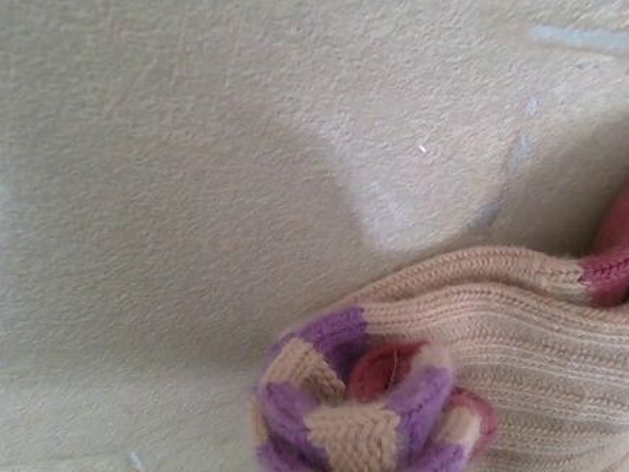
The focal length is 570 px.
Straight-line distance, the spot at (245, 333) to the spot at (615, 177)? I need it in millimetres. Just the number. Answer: 72
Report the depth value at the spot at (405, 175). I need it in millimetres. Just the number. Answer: 88
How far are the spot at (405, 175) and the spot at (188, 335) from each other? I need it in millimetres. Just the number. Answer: 43
